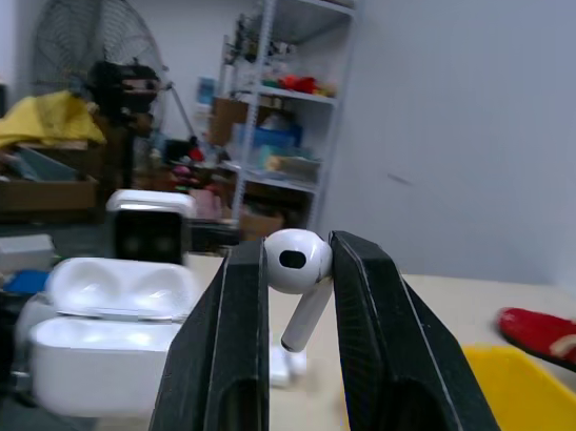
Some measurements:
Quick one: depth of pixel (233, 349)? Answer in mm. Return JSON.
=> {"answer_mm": 62}
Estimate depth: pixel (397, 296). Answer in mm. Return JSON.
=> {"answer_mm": 71}
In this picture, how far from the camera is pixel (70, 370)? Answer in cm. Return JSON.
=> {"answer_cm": 12}
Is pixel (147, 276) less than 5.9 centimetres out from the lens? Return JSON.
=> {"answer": false}
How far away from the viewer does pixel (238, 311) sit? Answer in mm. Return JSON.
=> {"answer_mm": 68}
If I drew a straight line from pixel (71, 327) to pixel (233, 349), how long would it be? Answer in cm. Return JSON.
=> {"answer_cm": 8}
